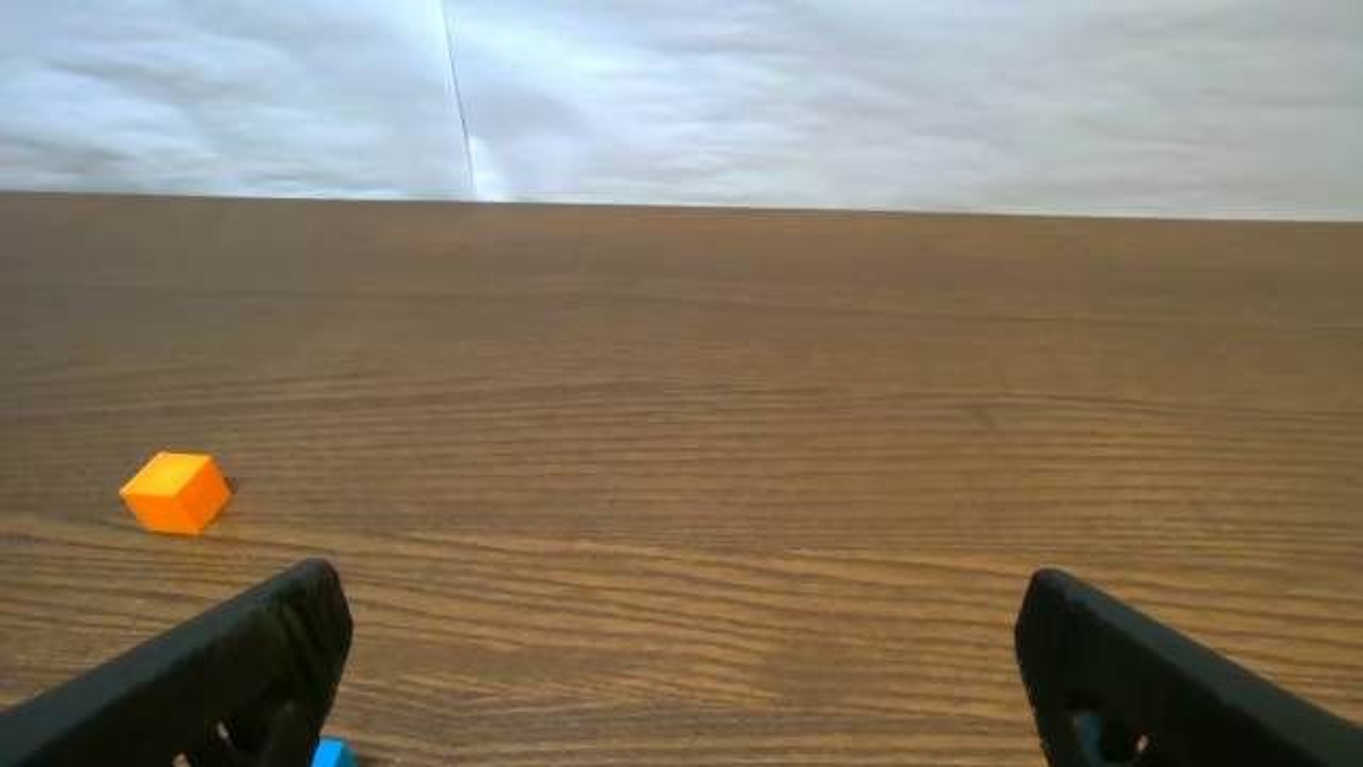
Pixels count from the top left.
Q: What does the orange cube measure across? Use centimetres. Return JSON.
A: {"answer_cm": 4.0}
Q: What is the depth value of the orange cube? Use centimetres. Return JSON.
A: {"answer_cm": 30.7}
